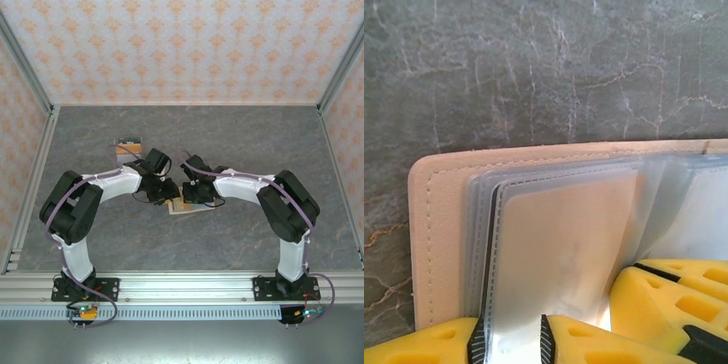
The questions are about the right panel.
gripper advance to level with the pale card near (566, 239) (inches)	0.6
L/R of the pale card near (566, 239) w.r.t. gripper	right
